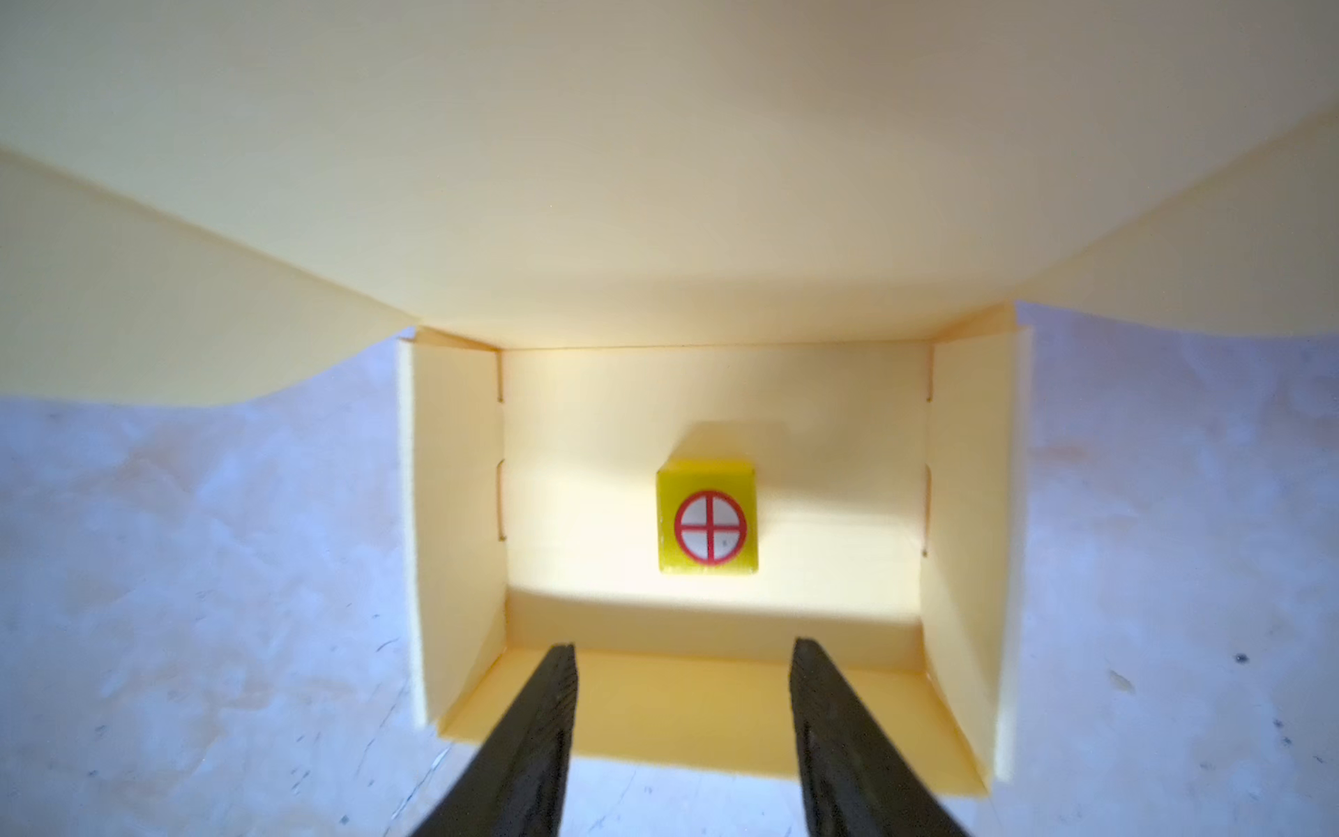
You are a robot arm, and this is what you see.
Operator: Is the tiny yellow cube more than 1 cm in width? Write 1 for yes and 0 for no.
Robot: 1
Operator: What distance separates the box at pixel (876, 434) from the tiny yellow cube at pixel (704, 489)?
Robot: about 5.9 cm
